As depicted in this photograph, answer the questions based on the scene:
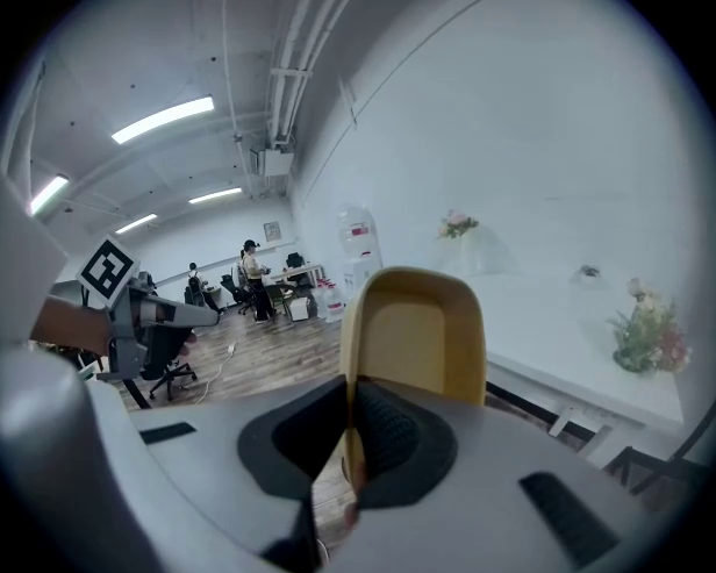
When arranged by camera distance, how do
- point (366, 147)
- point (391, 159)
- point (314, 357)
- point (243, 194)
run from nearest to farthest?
point (391, 159) < point (366, 147) < point (314, 357) < point (243, 194)

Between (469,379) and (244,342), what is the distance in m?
2.84

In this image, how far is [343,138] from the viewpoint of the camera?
1.50 meters

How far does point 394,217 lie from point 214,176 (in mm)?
4461

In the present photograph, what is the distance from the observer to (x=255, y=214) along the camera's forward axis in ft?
14.59

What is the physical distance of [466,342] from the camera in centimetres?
13.7

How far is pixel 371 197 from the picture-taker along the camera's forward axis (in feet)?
4.68

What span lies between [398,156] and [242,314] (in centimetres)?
430.2

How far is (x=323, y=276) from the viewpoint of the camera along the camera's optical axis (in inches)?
135.60

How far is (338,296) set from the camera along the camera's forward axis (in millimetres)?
2463

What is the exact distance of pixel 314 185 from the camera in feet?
8.48

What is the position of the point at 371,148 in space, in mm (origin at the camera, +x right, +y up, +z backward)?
(106, 1131, -1212)

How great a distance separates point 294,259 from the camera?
4.98m

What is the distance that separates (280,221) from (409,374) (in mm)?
5623

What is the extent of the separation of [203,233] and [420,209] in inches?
218.53

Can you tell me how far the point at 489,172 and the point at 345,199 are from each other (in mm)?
1516

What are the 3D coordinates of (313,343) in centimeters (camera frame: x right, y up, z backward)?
(-52.4, -66.5, -194.7)

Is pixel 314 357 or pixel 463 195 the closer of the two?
pixel 463 195

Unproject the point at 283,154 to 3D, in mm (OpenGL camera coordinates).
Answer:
(-1299, 2301, -2483)

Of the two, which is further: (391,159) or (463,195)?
(391,159)

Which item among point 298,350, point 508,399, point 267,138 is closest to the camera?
point 508,399

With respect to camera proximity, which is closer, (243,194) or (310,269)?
(310,269)

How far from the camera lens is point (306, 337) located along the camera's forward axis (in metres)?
2.12
